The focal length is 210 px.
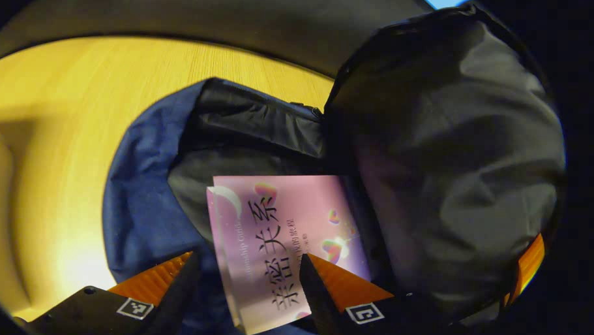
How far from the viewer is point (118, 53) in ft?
0.58

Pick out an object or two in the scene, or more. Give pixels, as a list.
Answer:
- pink paperback book (287,243)

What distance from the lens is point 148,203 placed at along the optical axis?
13.4 centimetres

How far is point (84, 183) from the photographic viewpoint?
0.12 meters

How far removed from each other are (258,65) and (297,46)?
0.08m

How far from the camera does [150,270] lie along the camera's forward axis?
8.8 centimetres

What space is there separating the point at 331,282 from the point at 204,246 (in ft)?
0.35

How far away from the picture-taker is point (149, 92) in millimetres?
197

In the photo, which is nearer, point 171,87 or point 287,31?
point 171,87

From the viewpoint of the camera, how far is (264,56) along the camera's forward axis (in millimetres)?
339

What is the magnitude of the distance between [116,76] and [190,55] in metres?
0.12

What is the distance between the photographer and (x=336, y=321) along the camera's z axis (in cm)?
6.6

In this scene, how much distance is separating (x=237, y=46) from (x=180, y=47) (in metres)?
0.10

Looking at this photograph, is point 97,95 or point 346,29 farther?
point 346,29

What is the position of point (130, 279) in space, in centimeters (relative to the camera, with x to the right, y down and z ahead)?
(-8.6, 7.0, 6.9)

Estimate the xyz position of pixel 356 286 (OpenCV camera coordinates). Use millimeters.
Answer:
(37, 73, 96)

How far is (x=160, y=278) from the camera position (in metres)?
0.08

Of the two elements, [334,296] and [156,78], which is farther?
[156,78]
